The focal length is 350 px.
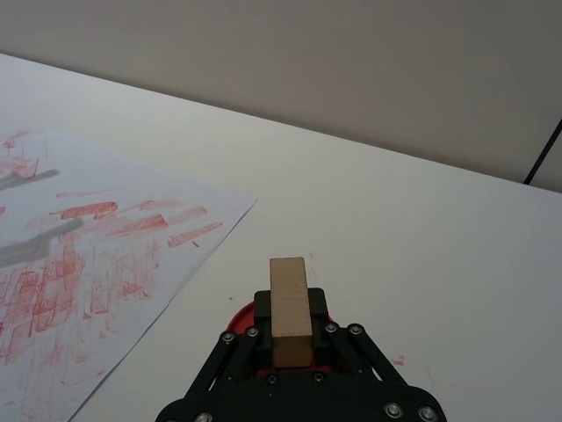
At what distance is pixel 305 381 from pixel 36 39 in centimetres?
61.5

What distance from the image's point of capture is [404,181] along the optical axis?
0.314 metres

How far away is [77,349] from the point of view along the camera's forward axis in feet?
0.618

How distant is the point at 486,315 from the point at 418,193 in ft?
0.388

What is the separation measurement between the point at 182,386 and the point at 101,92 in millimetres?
404

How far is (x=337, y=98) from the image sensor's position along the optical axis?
1.200ft

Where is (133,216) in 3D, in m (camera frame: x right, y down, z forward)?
(-0.117, 0.004, 0.269)

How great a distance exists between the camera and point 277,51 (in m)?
0.364

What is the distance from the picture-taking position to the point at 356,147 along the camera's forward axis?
13.92 inches

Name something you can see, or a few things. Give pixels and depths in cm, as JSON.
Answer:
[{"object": "small pale-wood stamp block", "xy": [290, 308], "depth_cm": 15.0}]

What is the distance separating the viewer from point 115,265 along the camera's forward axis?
9.18 inches

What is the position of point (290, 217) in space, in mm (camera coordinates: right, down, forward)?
(6, 5, 273)

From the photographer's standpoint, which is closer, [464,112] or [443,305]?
[443,305]

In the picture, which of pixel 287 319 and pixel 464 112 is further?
pixel 464 112

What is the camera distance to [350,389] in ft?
0.341

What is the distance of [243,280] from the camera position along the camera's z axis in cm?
22.7

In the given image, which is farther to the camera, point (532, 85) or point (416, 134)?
point (416, 134)

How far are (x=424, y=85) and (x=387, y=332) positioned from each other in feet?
0.780
